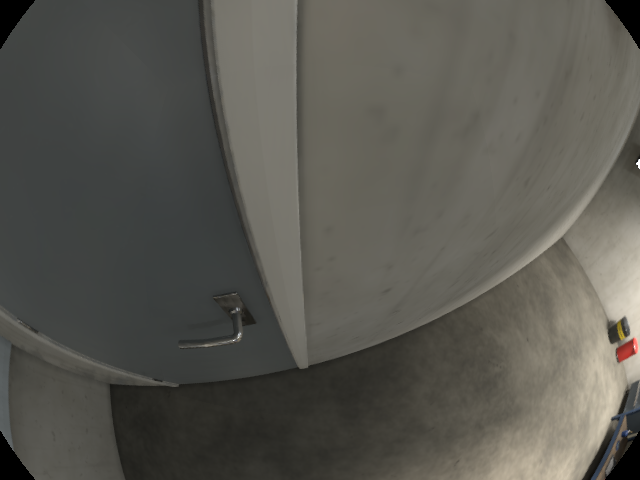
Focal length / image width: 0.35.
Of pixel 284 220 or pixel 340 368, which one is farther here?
pixel 340 368

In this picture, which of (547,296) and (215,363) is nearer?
(215,363)

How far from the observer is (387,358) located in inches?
47.67

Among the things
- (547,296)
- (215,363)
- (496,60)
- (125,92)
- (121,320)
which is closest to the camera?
(125,92)

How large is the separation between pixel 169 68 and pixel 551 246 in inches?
145.18

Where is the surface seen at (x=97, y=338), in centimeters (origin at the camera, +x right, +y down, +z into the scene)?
(-57.1, 25.3, 33.0)

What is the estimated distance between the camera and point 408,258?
399 mm

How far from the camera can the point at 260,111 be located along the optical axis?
0.13m

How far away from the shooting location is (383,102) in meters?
0.16

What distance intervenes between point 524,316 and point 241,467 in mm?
2408

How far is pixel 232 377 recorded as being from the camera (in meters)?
1.01

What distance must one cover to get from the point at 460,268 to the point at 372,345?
0.87 m

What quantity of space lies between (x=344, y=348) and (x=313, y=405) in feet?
1.43

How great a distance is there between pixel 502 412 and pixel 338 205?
1891 mm

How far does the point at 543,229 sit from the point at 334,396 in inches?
59.23

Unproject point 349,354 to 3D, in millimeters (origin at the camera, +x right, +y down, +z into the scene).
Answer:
(179, 693, 1230)

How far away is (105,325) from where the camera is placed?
296 mm

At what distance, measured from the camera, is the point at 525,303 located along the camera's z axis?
1.40 m

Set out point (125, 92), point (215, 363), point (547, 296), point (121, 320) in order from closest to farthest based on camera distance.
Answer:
point (125, 92) → point (121, 320) → point (215, 363) → point (547, 296)

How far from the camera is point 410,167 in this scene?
222mm

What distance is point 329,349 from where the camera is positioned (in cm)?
89.9

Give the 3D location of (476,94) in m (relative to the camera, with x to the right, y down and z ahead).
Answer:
(0.165, -0.153, 0.160)

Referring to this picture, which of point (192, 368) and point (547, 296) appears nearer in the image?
point (192, 368)
